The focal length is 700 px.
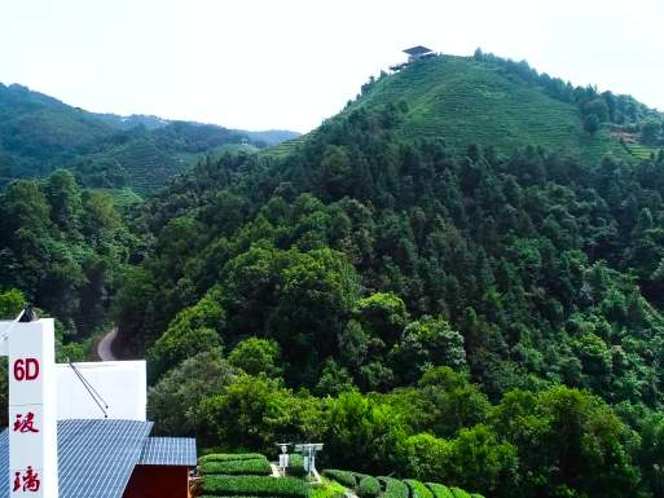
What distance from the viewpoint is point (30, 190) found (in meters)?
54.1

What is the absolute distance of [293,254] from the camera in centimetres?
3828

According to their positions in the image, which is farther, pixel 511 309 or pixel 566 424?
pixel 511 309

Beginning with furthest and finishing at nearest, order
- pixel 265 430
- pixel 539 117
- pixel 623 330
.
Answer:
pixel 539 117
pixel 623 330
pixel 265 430

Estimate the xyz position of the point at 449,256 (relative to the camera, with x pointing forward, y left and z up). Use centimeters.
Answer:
(4309, -726, -48)

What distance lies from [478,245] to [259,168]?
24674 millimetres

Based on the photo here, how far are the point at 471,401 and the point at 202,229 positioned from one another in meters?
24.5

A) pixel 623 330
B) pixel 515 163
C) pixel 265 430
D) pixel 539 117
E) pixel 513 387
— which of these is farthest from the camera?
pixel 539 117

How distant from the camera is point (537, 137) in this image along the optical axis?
67527 millimetres

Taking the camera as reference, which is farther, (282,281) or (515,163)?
(515,163)

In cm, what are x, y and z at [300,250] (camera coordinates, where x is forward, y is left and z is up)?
(3982, 178, -7)

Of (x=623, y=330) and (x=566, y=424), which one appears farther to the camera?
(x=623, y=330)

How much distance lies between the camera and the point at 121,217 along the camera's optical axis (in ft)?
216

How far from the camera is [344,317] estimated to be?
119 feet

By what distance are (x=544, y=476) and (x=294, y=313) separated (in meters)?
14.2

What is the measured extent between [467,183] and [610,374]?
1803cm

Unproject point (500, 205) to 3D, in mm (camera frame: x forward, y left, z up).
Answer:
(49681, -11944, 3126)

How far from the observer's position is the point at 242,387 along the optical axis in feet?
83.3

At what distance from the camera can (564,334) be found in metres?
41.5

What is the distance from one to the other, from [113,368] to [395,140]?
37722 millimetres

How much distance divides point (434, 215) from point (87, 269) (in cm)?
2689

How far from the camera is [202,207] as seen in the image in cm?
5388

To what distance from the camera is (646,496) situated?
29.2m
